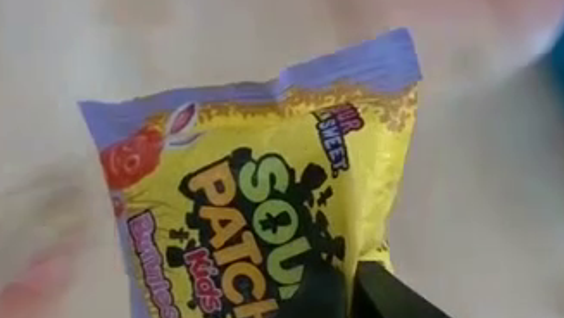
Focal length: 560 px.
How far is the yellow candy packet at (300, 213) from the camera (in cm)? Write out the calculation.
Real size: about 6.1 cm
Edges: (124, 254), (396, 191)
Size in pixels = sqrt((396 - 124)^2 + (254 - 191)^2) = 279 px
Depth = focal length * real size / size in pixels = 560 * 6.1 / 279 = 12.2 cm
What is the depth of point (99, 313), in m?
0.230
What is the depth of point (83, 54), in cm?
28.4
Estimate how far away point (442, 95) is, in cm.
31.7
